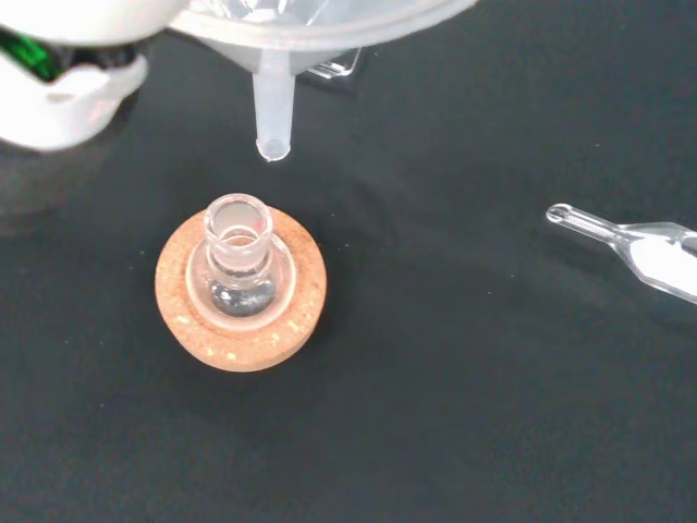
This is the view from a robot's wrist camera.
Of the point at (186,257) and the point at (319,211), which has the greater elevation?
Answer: point at (186,257)
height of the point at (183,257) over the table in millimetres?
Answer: 30
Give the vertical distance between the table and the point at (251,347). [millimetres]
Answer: 27
